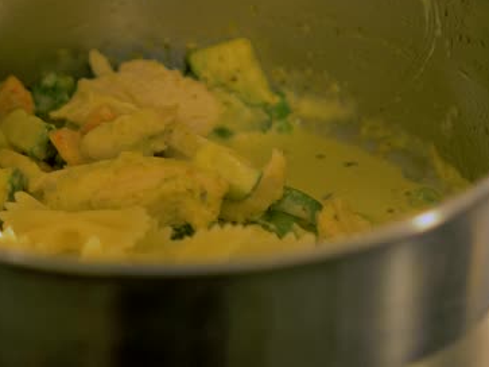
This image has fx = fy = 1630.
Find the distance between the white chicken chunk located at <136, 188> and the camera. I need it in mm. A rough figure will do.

466 mm

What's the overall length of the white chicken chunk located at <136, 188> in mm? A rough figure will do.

56 mm

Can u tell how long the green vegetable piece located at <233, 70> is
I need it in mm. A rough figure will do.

30 mm

